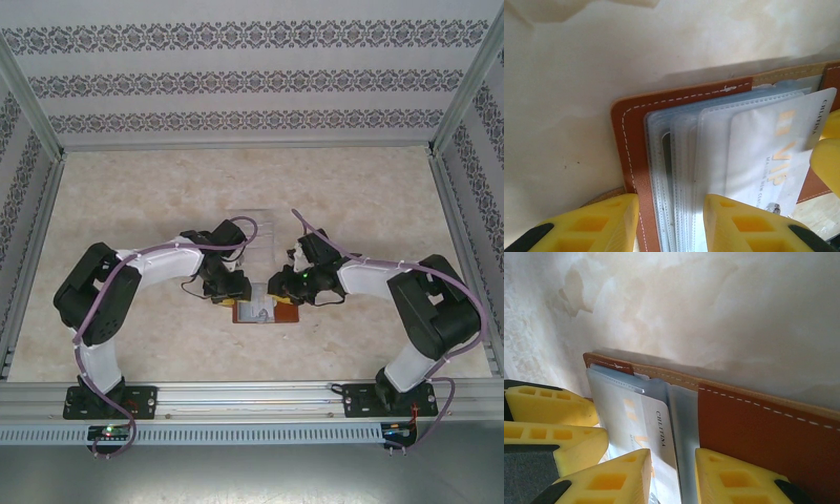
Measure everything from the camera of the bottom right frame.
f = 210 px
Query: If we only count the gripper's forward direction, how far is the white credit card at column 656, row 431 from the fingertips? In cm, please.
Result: Approx. 0.5 cm.
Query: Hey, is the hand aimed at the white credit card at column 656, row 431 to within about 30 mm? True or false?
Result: True.
